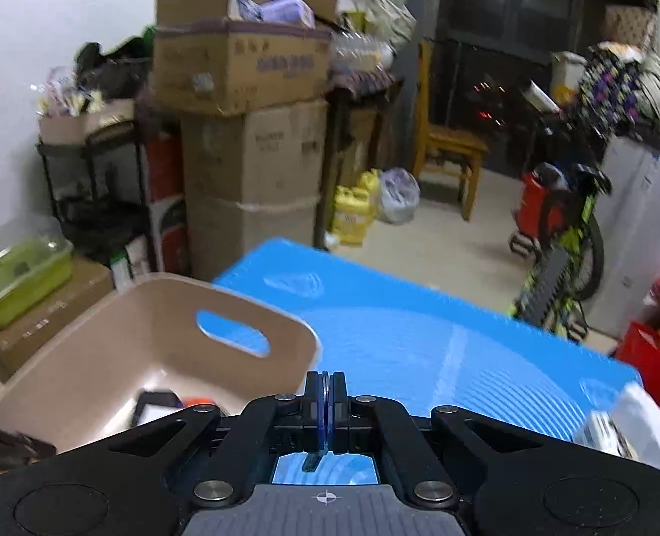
Which one is closer to the lens, point (x=563, y=239) or point (x=329, y=22), in this image?
(A) point (x=329, y=22)
(B) point (x=563, y=239)
(B)

From this vantage point, how far off is point (x=484, y=121)?
(A) 582.3cm
(B) 280.4cm
(B)

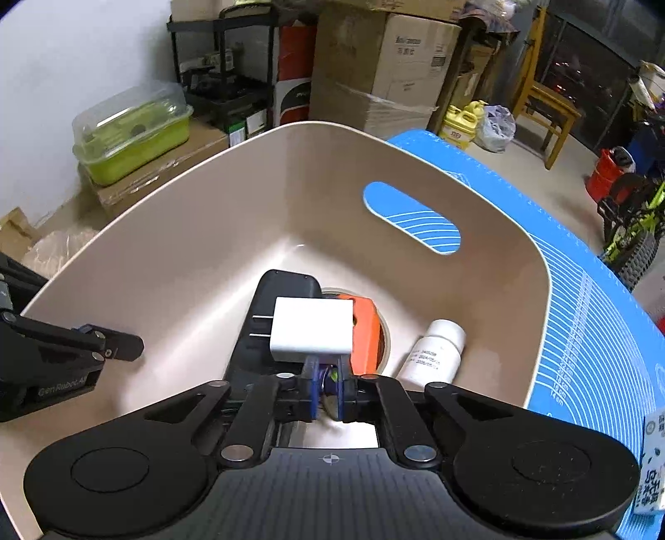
Which one is closer to the lens, point (x=494, y=339) or point (x=577, y=324), in this image?
(A) point (x=577, y=324)
(B) point (x=494, y=339)
(B)

From this vantage point, how far off is point (x=237, y=165)?
(A) 82.3cm
(B) 38.7cm
(C) 8.6cm
(D) 18.2cm
(D)

